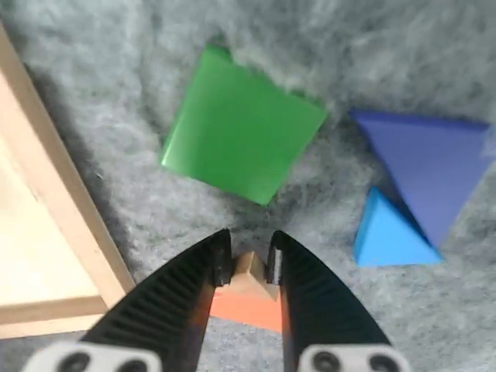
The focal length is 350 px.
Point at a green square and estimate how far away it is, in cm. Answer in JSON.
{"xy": [238, 135], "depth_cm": 9.5}
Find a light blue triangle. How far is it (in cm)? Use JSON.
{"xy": [386, 240], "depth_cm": 12.5}
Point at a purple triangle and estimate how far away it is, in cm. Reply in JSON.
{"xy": [431, 155], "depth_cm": 10.2}
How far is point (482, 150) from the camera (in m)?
0.103
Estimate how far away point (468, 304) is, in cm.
16.6
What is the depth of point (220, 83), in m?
0.088
